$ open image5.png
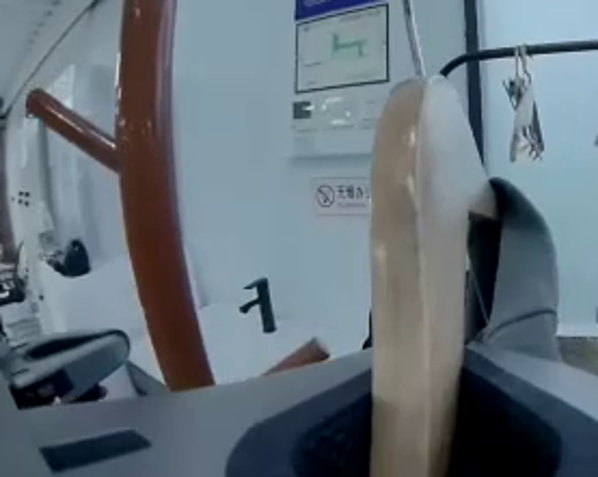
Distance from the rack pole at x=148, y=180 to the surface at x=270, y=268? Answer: Roughly 96.3 centimeters
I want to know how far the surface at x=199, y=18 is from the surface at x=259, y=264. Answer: Roughly 93.4 centimeters
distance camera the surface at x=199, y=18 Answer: Roughly 114.6 centimeters
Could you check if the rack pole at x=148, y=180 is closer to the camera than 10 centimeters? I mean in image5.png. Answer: No
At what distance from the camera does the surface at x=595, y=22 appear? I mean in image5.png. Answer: Roughly 56.4 centimeters
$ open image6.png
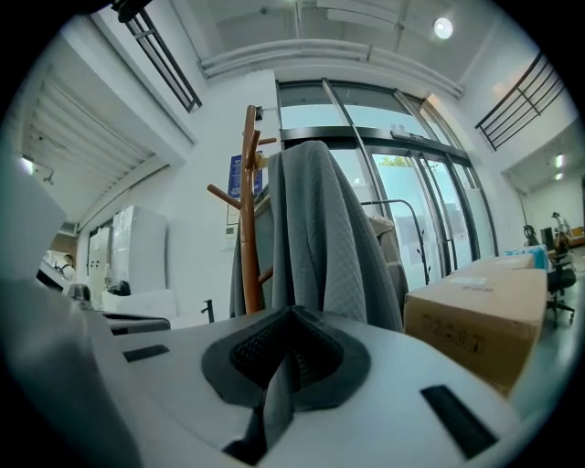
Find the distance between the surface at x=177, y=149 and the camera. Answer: Roughly 104.8 centimeters
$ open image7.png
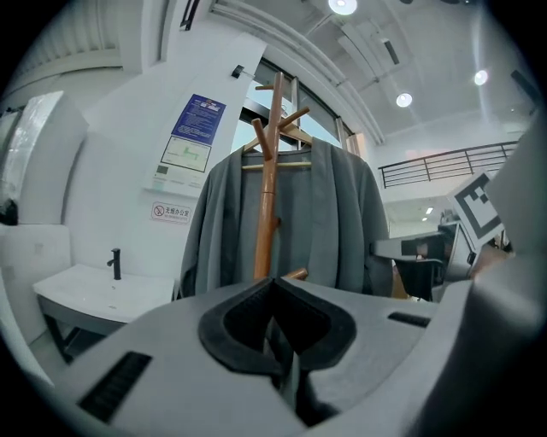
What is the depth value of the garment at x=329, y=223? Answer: Roughly 23.5 centimeters
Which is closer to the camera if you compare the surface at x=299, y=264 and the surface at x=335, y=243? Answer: The surface at x=335, y=243
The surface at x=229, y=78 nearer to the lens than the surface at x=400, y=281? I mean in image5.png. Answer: No
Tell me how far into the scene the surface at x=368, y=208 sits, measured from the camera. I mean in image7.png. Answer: Roughly 22.5 centimeters
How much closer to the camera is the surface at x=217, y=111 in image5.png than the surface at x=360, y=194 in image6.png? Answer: 19.9 centimeters
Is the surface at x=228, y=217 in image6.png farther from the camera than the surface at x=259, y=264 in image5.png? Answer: No
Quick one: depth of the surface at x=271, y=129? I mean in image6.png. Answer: Roughly 116.0 centimeters
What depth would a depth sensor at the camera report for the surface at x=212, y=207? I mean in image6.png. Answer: Roughly 104.7 centimeters
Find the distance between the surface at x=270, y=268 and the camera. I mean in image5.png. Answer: Roughly 114.7 centimeters
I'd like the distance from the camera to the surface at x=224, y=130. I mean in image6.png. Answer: Roughly 122.8 centimeters
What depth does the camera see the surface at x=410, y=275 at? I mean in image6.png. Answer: Roughly 114.3 centimeters
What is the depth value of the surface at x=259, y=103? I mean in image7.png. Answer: Roughly 136.0 centimeters
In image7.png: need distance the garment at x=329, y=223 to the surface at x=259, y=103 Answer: Roughly 188.3 centimeters
